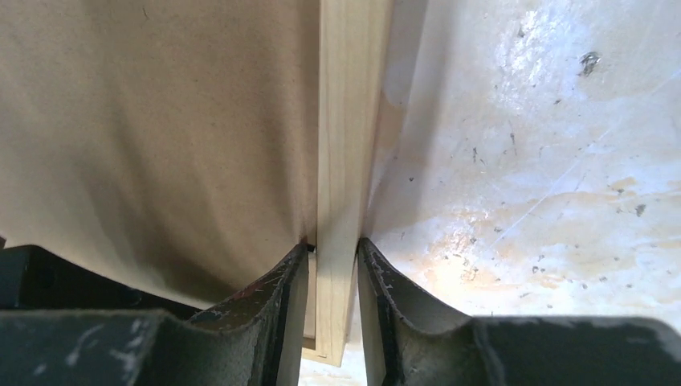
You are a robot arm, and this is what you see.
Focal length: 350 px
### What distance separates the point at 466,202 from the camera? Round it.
Approx. 5 inches

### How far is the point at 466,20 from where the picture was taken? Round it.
Approx. 3 inches

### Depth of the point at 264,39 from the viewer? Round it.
Approx. 4 inches

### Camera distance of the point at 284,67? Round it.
Approx. 4 inches

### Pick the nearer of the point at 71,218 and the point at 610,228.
The point at 610,228

